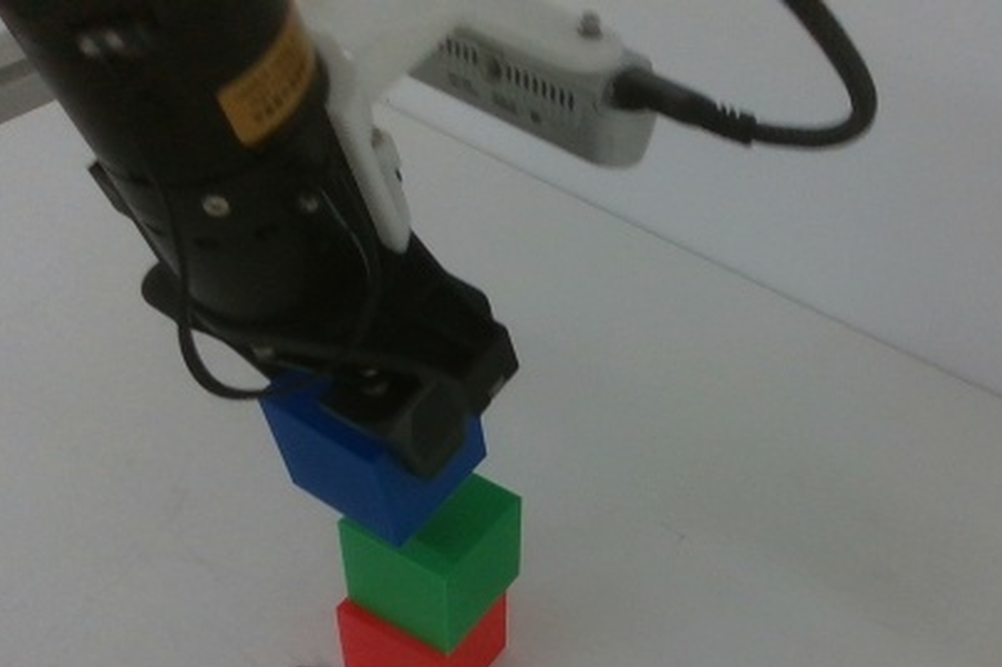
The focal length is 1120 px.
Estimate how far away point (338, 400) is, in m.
0.349
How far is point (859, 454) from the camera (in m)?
0.641
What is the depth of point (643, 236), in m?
0.761
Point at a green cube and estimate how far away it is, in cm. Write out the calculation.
Position in the image: (430, 583)
Endpoints: (352, 600), (519, 546)
Size in the image = sqrt((519 - 352)^2 + (600 - 546)^2) = 176 px
Physical size: about 7.3 cm
Distance from the camera = focal length * physical size / size in the image = 1120 * 7.3 / 176 = 46.5 cm
